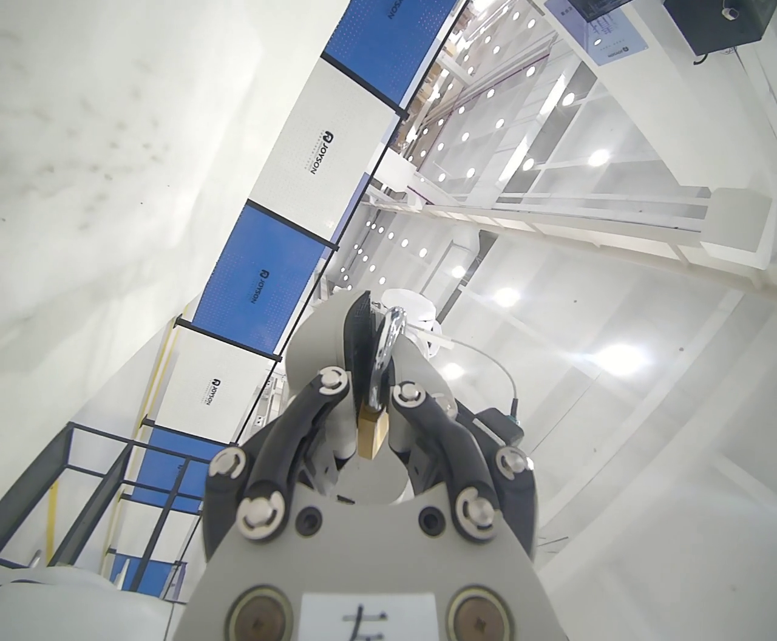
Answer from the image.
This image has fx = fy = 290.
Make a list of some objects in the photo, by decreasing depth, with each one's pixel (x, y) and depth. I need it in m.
1. white partition panel: [141, 519]; 3.807 m
2. white partition panel: [212, 382]; 3.543 m
3. blue partition panel: [159, 470]; 3.355 m
4. blue partition panel: [265, 265]; 3.032 m
5. white partition panel: [326, 144]; 2.690 m
6. blue partition panel: [385, 43]; 2.360 m
7. black metal frame: [79, 534]; 1.296 m

